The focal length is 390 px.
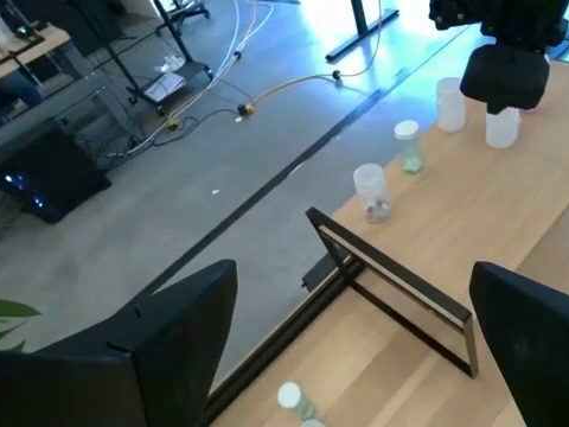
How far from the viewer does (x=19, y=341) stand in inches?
78.62

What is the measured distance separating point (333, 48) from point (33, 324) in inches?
103.39

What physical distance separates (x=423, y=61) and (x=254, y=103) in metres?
1.188

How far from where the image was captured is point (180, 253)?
2004 mm

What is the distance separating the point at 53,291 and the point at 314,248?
1468 mm

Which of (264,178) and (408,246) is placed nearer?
(408,246)

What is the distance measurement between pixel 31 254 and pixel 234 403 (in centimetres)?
246.9

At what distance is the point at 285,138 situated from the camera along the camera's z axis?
2.364m

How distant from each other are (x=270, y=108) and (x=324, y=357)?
7.671 ft

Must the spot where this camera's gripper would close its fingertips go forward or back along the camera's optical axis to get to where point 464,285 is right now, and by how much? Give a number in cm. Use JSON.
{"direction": "forward", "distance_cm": 22.9}

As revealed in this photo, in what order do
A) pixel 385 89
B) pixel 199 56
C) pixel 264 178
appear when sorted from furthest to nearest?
pixel 199 56 > pixel 385 89 > pixel 264 178

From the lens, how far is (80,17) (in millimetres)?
3090

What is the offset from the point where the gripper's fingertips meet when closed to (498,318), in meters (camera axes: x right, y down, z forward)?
(0.031, 0.005, -0.022)

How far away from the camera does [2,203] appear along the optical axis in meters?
2.982

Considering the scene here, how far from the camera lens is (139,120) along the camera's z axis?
3186 millimetres

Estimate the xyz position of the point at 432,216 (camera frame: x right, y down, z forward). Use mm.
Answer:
(159, 3, 400)

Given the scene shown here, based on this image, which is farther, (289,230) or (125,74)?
(125,74)

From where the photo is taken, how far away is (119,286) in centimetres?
200.8

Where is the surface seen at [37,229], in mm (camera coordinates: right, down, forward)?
(-1607, 105, 2642)

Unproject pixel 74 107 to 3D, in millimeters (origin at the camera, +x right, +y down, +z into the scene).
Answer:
(-1407, -714, 2705)

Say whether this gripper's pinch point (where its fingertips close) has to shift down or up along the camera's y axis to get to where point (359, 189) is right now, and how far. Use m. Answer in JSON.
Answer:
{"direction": "up", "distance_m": 0.045}

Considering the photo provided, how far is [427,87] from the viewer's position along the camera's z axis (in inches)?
87.24

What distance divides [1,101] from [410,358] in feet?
8.475

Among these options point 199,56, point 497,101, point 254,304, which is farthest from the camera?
point 199,56

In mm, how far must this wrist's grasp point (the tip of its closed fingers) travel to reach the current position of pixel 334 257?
402

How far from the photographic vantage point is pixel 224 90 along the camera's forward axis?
3.047 meters

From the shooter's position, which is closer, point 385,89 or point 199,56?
point 385,89
